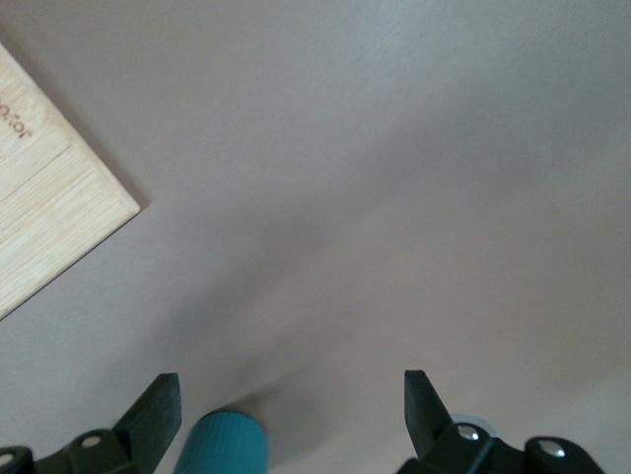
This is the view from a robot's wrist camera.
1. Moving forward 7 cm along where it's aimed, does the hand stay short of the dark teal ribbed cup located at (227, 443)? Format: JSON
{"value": true}
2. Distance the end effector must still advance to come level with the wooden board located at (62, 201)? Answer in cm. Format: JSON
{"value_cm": 13.5}
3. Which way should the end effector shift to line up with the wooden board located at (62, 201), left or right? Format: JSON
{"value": "left"}
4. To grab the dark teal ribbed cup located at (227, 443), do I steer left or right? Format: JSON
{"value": "left"}
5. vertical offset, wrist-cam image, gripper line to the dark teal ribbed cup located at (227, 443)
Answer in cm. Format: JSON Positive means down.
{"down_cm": 12.0}
